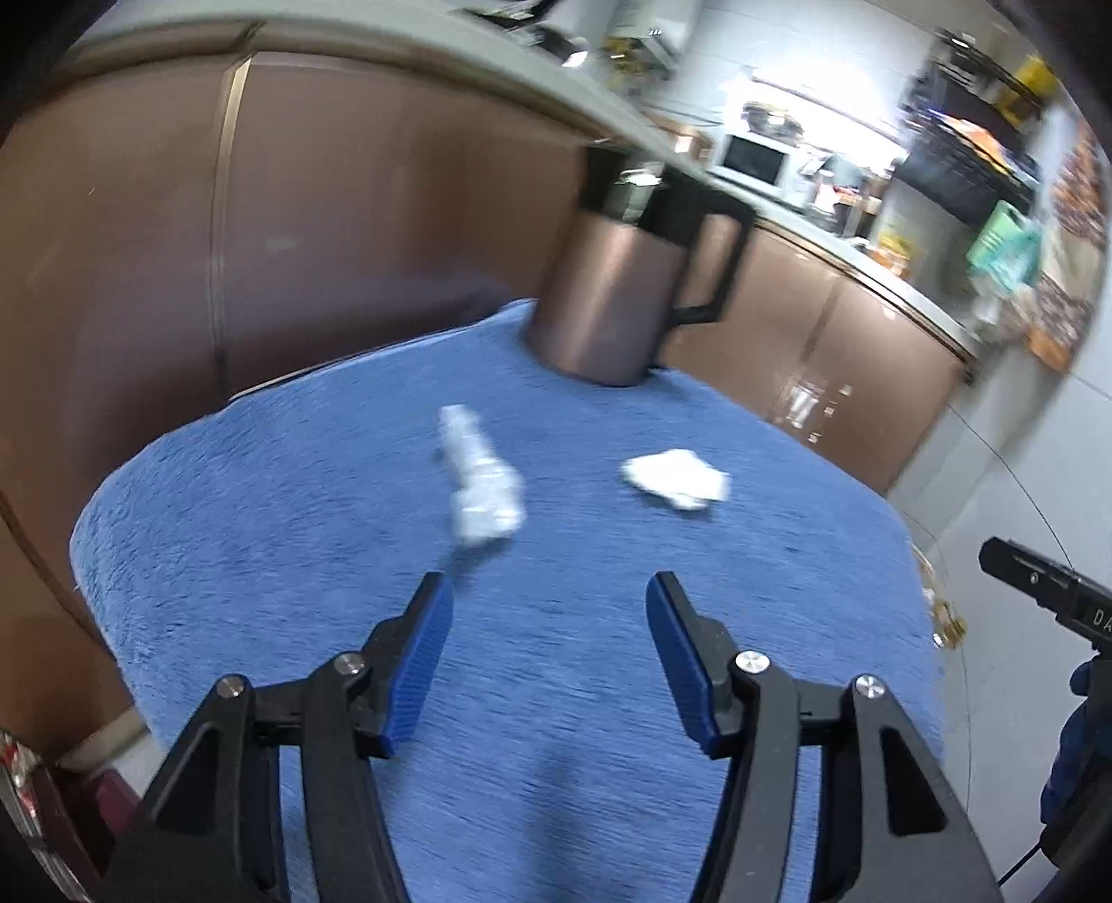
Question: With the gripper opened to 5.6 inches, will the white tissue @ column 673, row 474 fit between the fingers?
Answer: Yes.

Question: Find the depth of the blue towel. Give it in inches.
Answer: 7.7 inches.

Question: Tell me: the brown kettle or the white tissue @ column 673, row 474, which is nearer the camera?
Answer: The white tissue.

